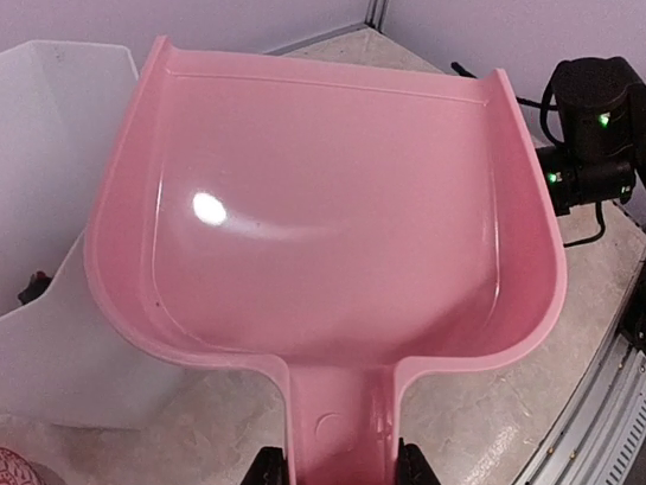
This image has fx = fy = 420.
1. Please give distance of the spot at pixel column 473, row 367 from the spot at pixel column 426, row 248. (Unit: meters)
0.056 m
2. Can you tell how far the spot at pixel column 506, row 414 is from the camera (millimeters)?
395 mm
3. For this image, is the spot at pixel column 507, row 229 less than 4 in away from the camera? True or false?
false
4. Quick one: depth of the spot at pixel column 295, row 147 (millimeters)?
146 mm
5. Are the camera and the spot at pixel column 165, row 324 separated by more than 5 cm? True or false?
true
